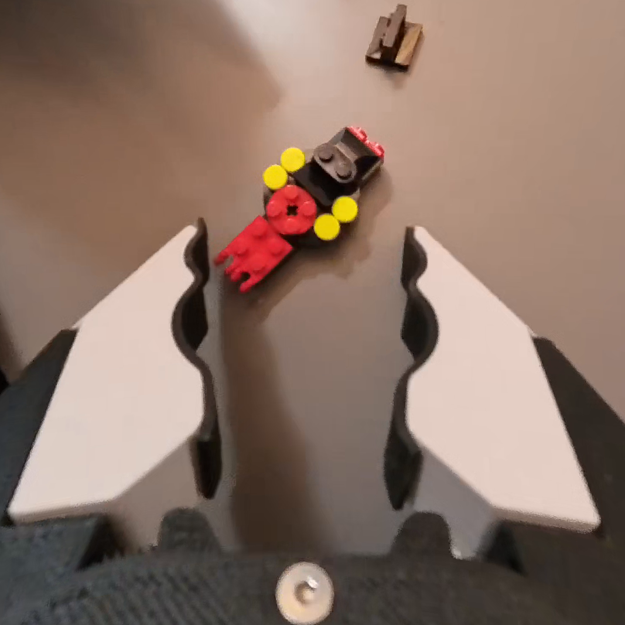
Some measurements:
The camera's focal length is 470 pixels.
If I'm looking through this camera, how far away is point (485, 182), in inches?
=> about 6.1 in
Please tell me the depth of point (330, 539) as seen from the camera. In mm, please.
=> about 154 mm
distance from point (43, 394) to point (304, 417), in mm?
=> about 92 mm
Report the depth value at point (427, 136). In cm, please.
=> about 15.8 cm
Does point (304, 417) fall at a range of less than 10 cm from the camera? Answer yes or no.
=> no
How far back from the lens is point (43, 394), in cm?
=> about 7.8 cm
